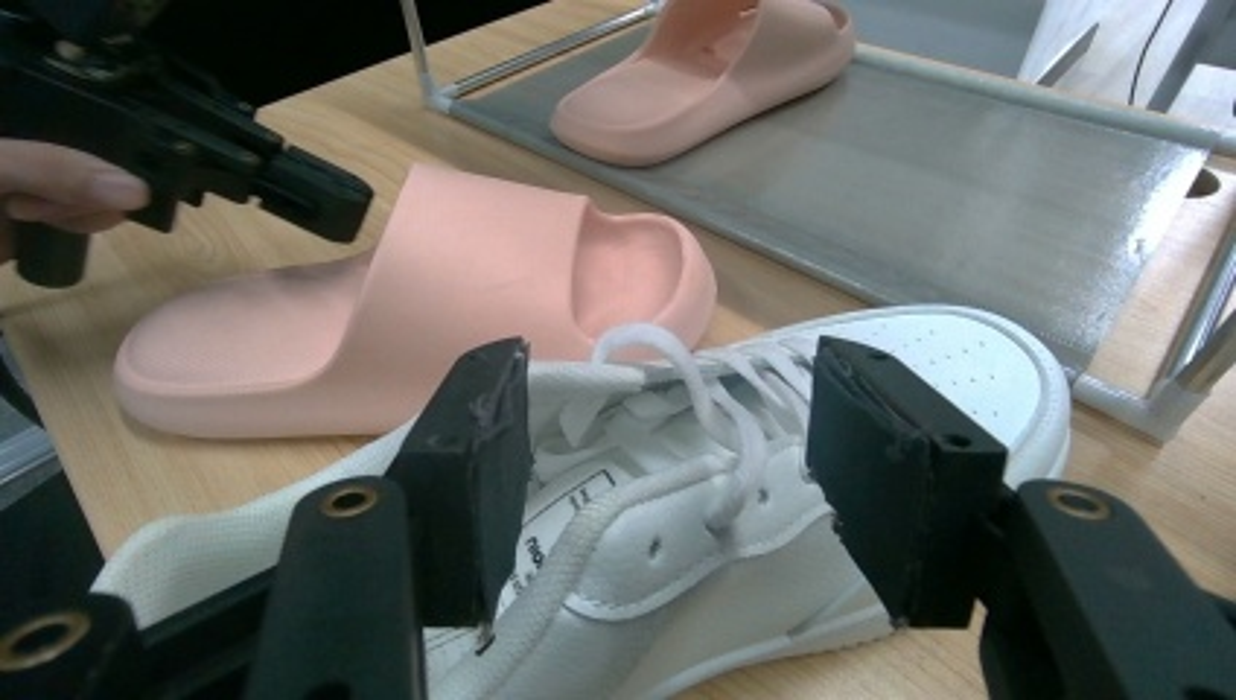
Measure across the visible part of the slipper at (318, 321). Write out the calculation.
Real span ≈ 24.9 cm
Endpoints: (115, 379), (674, 221)
Span in pixels = √((674 − 115)² + (379 − 221)²) = 581 px
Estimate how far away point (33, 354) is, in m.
0.311
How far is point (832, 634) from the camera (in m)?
0.175
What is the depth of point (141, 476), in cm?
25.5
